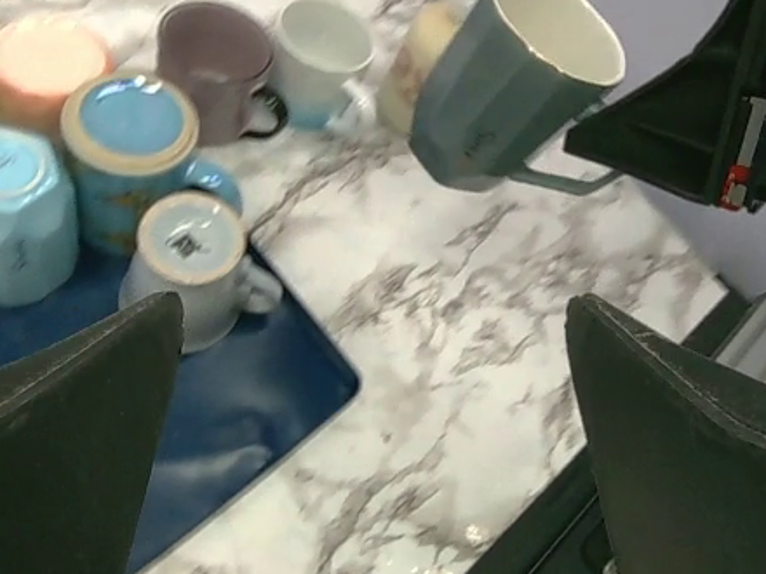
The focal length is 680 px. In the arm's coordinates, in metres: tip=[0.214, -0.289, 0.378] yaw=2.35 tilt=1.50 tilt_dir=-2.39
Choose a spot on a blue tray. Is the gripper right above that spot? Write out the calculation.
Blue tray: pixel (251, 395)
Where the gripper would land: (185, 568)
Gap right in the image ~ 0.026 m
Gap up in the image ~ 0.113 m
Image right, in the arm's axes = (cos(yaw), sin(yaw)) = (cos(2.35), sin(2.35)) = (-0.703, 0.711)
Image up, in the arm's axes = (-sin(yaw), cos(yaw)) = (-0.711, -0.703)
Move = gap right * image right + gap up * image up = 0.026 * (-0.703, 0.711) + 0.113 * (-0.711, -0.703) = (-0.099, -0.061) m
Goal = tip + move = (0.214, -0.289) + (-0.099, -0.061) = (0.115, -0.350) m
Distance to move = sqrt((-0.099)**2 + (-0.061)**2) = 0.116 m
Lined up (within 0.02 m)? 0.116 >= 0.02, so no
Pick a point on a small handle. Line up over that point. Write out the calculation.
Small handle: pixel (260, 291)
Where the gripper would land: (185, 568)
Gap right in the image ~ 0.017 m
Gap up in the image ~ 0.176 m
Image right, in the arm's axes = (cos(yaw), sin(yaw)) = (cos(2.35), sin(2.35)) = (-0.703, 0.711)
Image up, in the arm's axes = (-sin(yaw), cos(yaw)) = (-0.711, -0.703)
Move = gap right * image right + gap up * image up = 0.017 * (-0.703, 0.711) + 0.176 * (-0.711, -0.703) = (-0.137, -0.112) m
Goal = tip + move = (0.214, -0.289) + (-0.137, -0.112) = (0.077, -0.401) m
Distance to move = sqrt((-0.137)**2 + (-0.112)**2) = 0.177 m
Already lined up (within 0.02 m)? 0.177 >= 0.02, so no
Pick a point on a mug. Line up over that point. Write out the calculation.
Mug: pixel (4, 242)
Where the gripper would land: (185, 568)
Gap right in the image ~ -0.142 m
Gap up in the image ~ 0.153 m
Image right, in the arm's axes = (cos(yaw), sin(yaw)) = (cos(2.35), sin(2.35)) = (-0.703, 0.711)
Image up, in the arm's axes = (-sin(yaw), cos(yaw)) = (-0.711, -0.703)
Move = gap right * image right + gap up * image up = -0.142 * (-0.703, 0.711) + 0.153 * (-0.711, -0.703) = (-0.009, -0.209) m
Goal = tip + move = (0.214, -0.289) + (-0.009, -0.209) = (0.205, -0.498) m
Distance to move = sqrt((-0.009)**2 + (-0.209)**2) = 0.209 m
Already lined up (within 0.02 m)? 0.209 >= 0.02, so no
